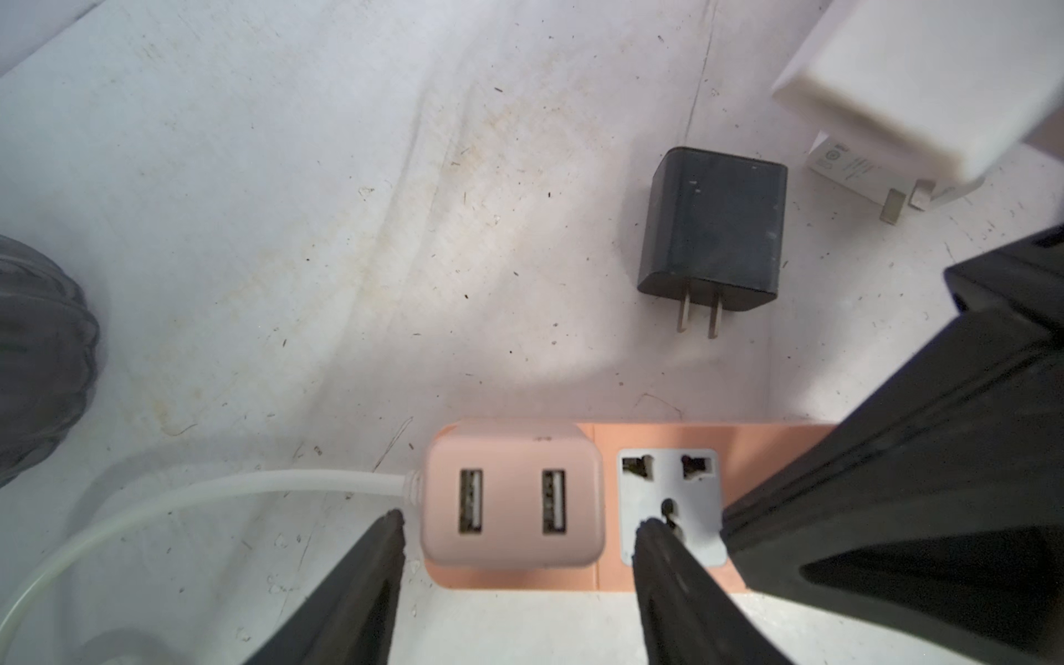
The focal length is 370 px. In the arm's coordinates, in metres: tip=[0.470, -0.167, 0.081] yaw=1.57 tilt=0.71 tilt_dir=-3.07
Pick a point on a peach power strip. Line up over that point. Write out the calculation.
Peach power strip: at (755, 449)
Spot straight below the gripper: (523, 540)
Error right in the image ≈ 0.075 m
Error up in the image ≈ 0.019 m
Image right, in the arm's axes = (cos(yaw), sin(yaw)) = (cos(1.57), sin(1.57)) = (0.001, 1.000)
Image up, in the arm's axes = (-sin(yaw), cos(yaw)) = (-1.000, 0.001)
Move = error right * image right + error up * image up = 0.075 * (0.001, 1.000) + 0.019 * (-1.000, 0.001) = (-0.019, 0.075) m
New position = tip + move = (0.470, -0.167) + (-0.019, 0.075) = (0.451, -0.092) m
Distance to move = sqrt((-0.019)^2 + 0.075^2) = 0.077 m
Lined up to begin with (within 0.02 m)? 0.077 >= 0.02, so no
